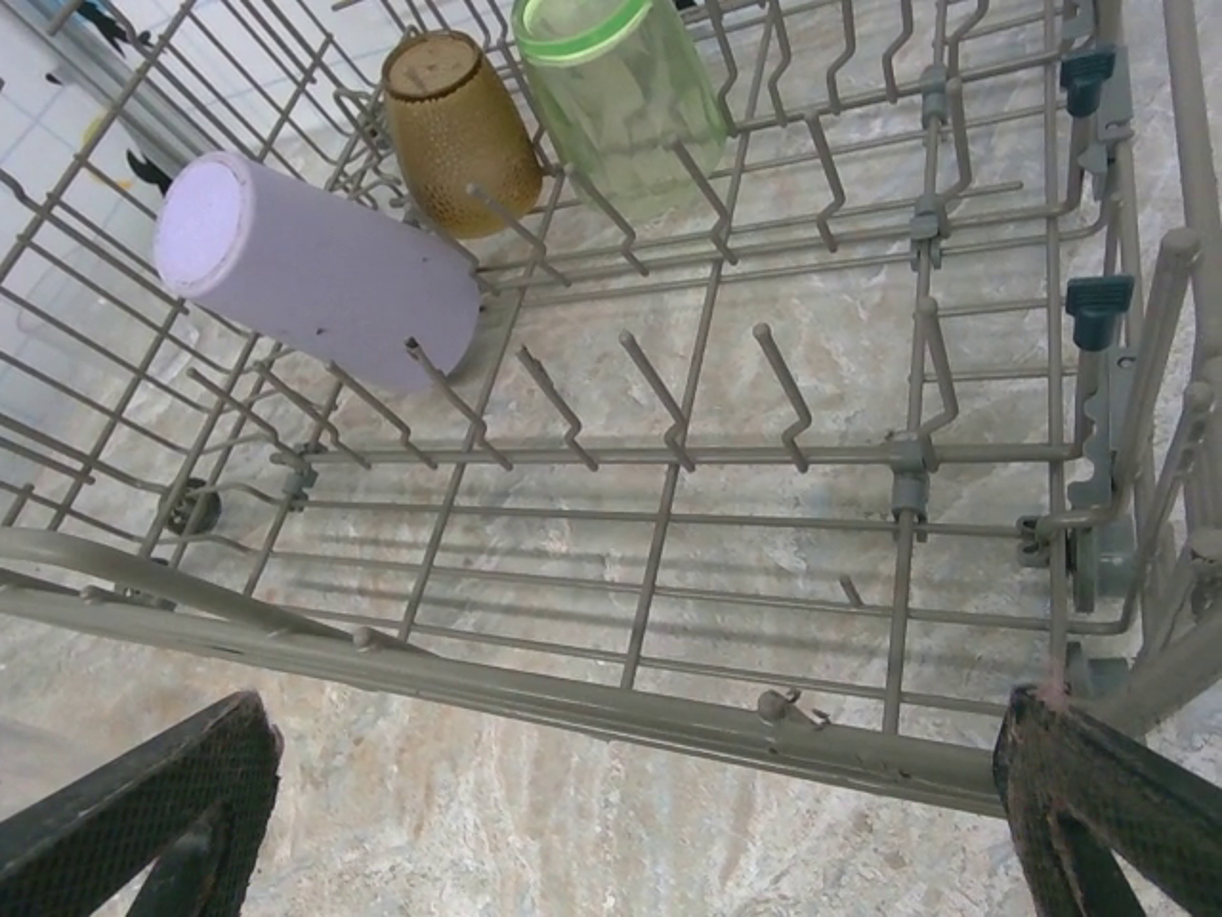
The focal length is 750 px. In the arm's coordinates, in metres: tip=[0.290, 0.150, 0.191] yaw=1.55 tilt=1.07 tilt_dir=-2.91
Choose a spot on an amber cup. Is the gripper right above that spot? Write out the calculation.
Amber cup: pixel (461, 134)
Going straight down, the gripper lands at: (874, 850)
Offset right in the image ≈ -0.121 m
Offset up in the image ≈ 0.301 m
Image right, in the arm's axes = (cos(yaw), sin(yaw)) = (cos(1.55), sin(1.55)) = (0.021, 1.000)
Image up, in the arm's axes = (-sin(yaw), cos(yaw)) = (-1.000, 0.021)
Move = offset right · image right + offset up · image up = -0.121 · (0.021, 1.000) + 0.301 · (-1.000, 0.021) = (-0.304, -0.115) m
Target = tip + move = (0.290, 0.150) + (-0.304, -0.115) = (-0.014, 0.035) m
Distance to move = √((-0.304)² + (-0.115)²) = 0.325 m
Lined up (within 0.02 m)? 0.325 ≥ 0.02, so no
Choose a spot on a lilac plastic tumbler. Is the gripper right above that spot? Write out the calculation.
Lilac plastic tumbler: pixel (340, 281)
Going straight down, the gripper lands at: (874, 850)
Offset right in the image ≈ -0.166 m
Offset up in the image ≈ 0.215 m
Image right, in the arm's axes = (cos(yaw), sin(yaw)) = (cos(1.55), sin(1.55)) = (0.021, 1.000)
Image up, in the arm's axes = (-sin(yaw), cos(yaw)) = (-1.000, 0.021)
Move = offset right · image right + offset up · image up = -0.166 · (0.021, 1.000) + 0.215 · (-1.000, 0.021) = (-0.218, -0.161) m
Target = tip + move = (0.290, 0.150) + (-0.218, -0.161) = (0.072, -0.011) m
Distance to move = √((-0.218)² + (-0.161)²) = 0.271 m
Lined up (within 0.02 m)? 0.271 ≥ 0.02, so no
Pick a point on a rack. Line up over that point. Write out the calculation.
Rack: pixel (684, 526)
Going straight down, the gripper lands at: (874, 850)
Offset right in the image ≈ -0.058 m
Offset up in the image ≈ 0.127 m
Image right, in the arm's axes = (cos(yaw), sin(yaw)) = (cos(1.55), sin(1.55)) = (0.021, 1.000)
Image up, in the arm's axes = (-sin(yaw), cos(yaw)) = (-1.000, 0.021)
Move = offset right · image right + offset up · image up = -0.058 · (0.021, 1.000) + 0.127 · (-1.000, 0.021) = (-0.128, -0.055) m
Target = tip + move = (0.290, 0.150) + (-0.128, -0.055) = (0.162, 0.095) m
Distance to move = √((-0.128)² + (-0.055)²) = 0.139 m
Already lined up (within 0.02 m)? 0.139 ≥ 0.02, so no
